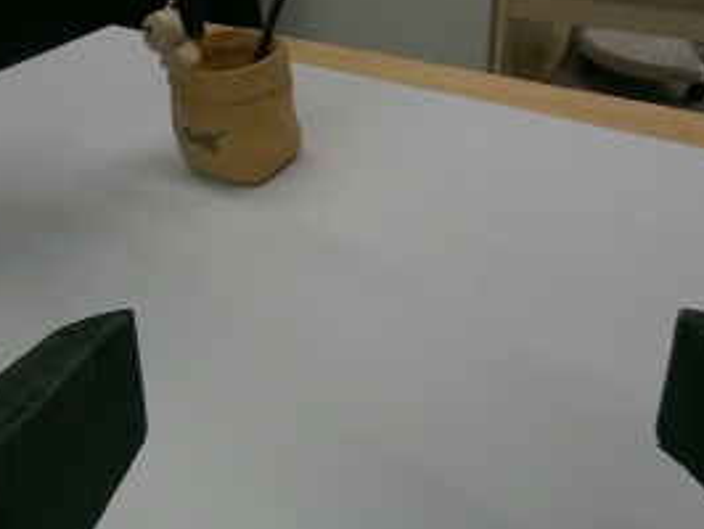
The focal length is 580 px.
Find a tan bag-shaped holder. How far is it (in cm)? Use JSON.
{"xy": [239, 133], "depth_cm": 35.2}
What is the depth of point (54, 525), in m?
0.07
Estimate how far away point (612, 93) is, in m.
1.72
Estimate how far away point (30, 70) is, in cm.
57.2
